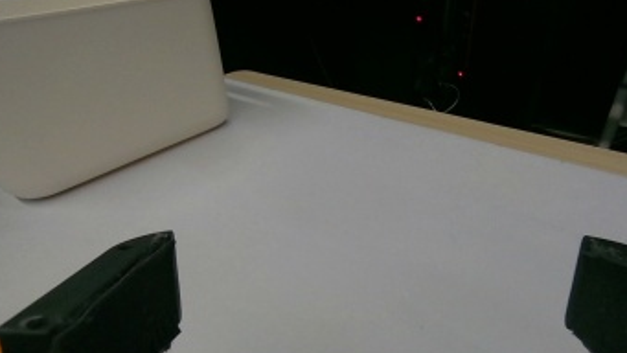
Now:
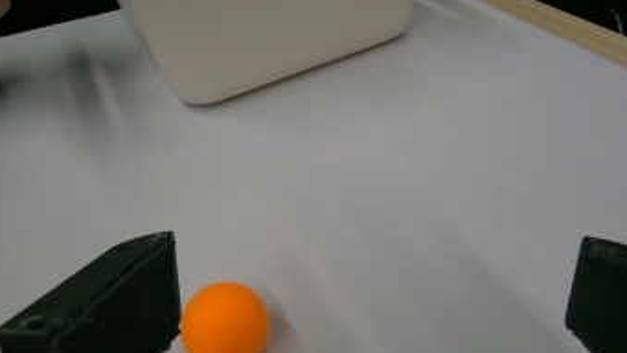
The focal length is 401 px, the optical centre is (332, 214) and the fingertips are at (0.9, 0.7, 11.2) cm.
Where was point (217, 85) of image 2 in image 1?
[52, 177]
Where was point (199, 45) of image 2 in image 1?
[26, 144]
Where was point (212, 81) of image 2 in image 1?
[46, 174]
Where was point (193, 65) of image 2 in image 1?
[23, 162]
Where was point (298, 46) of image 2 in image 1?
[127, 138]
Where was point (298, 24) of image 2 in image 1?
[122, 120]
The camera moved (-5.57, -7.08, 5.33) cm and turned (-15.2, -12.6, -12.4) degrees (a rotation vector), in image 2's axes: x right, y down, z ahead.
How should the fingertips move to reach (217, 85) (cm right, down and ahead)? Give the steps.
Same point in image 1: (52, 177)
Lens distortion: small
With the camera's turn undone = (52, 177) rotated by (15.2, 12.6, 12.4) degrees = (176, 27)
Shift in y = 27 − 85 = -58 px
Pixels from centre = 27 − 214 = -187 px
Depth = (focal length × move down − pixels from centre × move ahead) / shift = (401 × (-7.08) − (-187) × 5.33) / (-58) = (-2839.08 − (-996.71)) / (-58) = -1842.37 / (-58) = 31.8 cm
Right of the camera = (x − centre x) × depth / focal length = (217 − 332) × 31.8 / 401 = -9.1 cm
Down from the camera = (y − centre y) × depth / focal length = (85 − 214) × 31.8 / 401 = -10.2 cm
From the fingertips = (right, down, depth) − fingertips = (-9.1, -10.2, 31.8) − (0.9, 0.7, 11.2) = (-10.0, -10.9, 20.6) cm
Between the fingers? no
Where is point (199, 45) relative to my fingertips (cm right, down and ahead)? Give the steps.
Same point in image 1: (26, 144)
Lens distortion: small
With the camera's turn undone = (26, 144) rotated by (15.2, 12.6, 12.4) degrees = (156, -12)
Shift in y = -12 − 45 = -57 px
Pixels from centre = -12 − 214 = -226 px
Depth = (focal length × move down − pixels from centre × move ahead) / shift = (401 × (-7.08) − (-226) × 5.33) / (-57) = (-2839.08 − (-1204.58)) / (-57) = -1634.5 / (-57) = 28.7 cm
Right of the camera ≈ -9.6 cm
Down from the camera ≈ -12.3 cm
From the fingertips = (right, down, depth) − fingertips = (-9.6, -12.3, 28.7) − (0.9, 0.7, 11.2) = (-10.5, -13.0, 17.5) cm
Between the fingers? no
